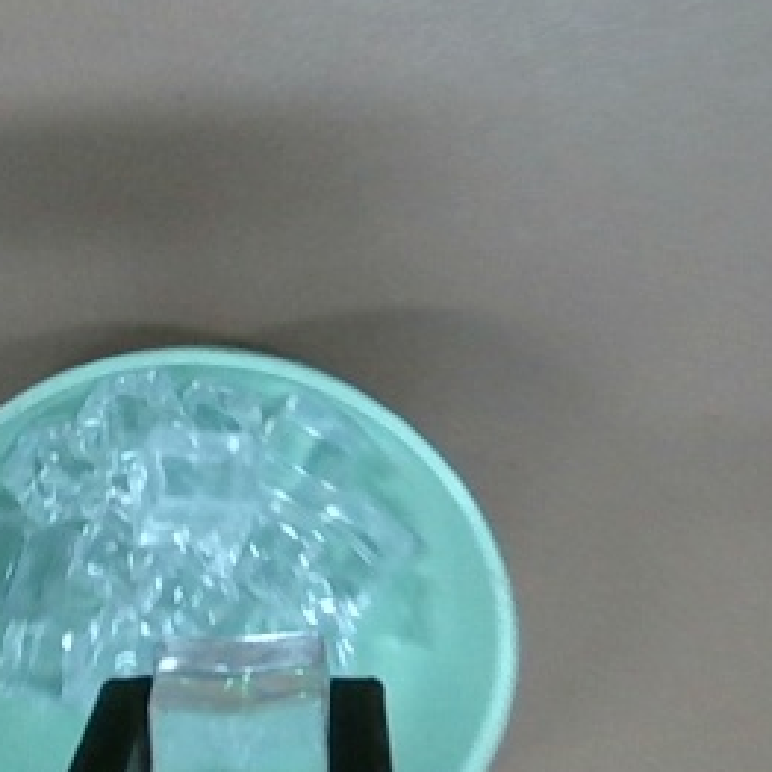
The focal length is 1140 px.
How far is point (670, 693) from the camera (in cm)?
30.4
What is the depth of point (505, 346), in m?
0.28
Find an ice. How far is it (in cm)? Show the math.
Position in the image: (240, 705)
Edges: (151, 738), (325, 738)
Apparent size = 325 - 151 = 174 px
Real size: about 2.2 cm
Distance from the camera = focal length * real size / apparent size = 1140 * 2.2 / 174 = 14.4 cm
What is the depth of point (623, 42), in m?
0.27
